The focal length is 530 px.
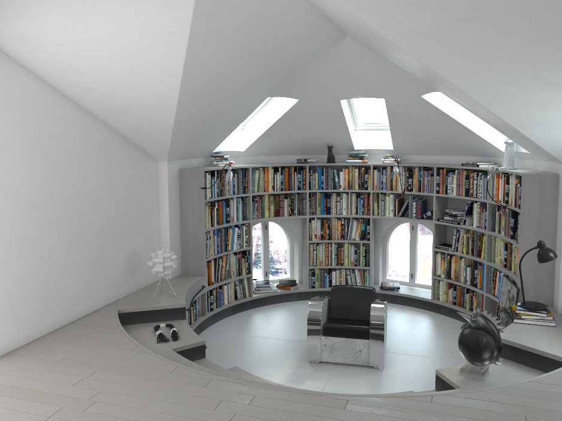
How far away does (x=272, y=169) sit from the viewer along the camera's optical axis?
762 cm

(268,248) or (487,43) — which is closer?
(487,43)

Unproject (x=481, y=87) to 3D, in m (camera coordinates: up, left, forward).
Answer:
(0.90, -1.48, 3.87)

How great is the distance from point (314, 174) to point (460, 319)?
2.84 meters

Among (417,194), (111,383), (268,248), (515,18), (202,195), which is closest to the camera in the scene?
(515,18)

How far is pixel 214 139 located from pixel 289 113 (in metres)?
1.05

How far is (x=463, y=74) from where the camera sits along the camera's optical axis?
12.2 feet

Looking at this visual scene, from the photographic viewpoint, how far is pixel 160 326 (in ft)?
17.8

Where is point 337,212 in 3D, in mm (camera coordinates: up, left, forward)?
(-30, -849, 7924)

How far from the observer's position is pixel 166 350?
4875 millimetres

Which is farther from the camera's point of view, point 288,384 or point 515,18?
point 288,384

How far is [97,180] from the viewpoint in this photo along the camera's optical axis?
5.39 m

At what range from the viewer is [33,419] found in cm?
338

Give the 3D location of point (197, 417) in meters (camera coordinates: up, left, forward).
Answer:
(-1.30, 0.53, 3.39)

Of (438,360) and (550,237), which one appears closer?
(550,237)

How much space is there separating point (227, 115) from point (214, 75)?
56.0 inches

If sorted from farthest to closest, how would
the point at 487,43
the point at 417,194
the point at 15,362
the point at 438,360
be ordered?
the point at 417,194 > the point at 438,360 > the point at 15,362 > the point at 487,43

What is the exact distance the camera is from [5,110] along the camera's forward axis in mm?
4264

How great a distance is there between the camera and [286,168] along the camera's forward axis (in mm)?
7678

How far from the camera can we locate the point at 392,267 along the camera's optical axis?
1181 inches

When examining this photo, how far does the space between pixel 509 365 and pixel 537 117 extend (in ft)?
6.82

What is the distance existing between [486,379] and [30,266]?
12.8 feet

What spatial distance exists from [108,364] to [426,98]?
176 inches
